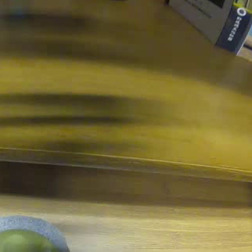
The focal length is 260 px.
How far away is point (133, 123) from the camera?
0.465 ft

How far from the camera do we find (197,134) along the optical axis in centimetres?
15.4

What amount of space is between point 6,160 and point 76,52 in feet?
0.344

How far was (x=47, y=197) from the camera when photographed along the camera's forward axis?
8.36 inches

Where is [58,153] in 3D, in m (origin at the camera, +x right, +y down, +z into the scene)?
(-0.032, 0.015, 0.116)

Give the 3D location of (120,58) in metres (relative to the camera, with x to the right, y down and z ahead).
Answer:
(0.000, -0.057, 0.186)

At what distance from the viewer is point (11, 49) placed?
6.48 inches

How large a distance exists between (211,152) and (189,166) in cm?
2.2

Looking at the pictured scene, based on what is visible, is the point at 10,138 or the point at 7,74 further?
the point at 7,74

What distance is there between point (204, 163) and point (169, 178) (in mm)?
135

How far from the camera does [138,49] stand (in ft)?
0.669

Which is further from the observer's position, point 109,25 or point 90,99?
point 109,25

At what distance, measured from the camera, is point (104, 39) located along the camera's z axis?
202 millimetres

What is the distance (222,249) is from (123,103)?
0.695 feet

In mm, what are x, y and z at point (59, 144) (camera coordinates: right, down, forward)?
(-31, 10, 119)

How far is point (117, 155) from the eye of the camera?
4.91 inches

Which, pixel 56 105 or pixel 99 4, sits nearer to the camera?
pixel 56 105

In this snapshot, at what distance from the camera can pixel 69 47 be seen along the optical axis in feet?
0.590

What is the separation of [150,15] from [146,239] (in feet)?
0.893

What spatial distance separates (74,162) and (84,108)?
3.6cm

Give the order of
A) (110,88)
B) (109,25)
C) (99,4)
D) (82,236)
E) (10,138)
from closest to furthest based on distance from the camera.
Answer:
(10,138), (110,88), (82,236), (109,25), (99,4)

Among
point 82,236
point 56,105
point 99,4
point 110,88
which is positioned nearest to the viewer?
point 56,105

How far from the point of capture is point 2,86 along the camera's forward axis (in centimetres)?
13.6
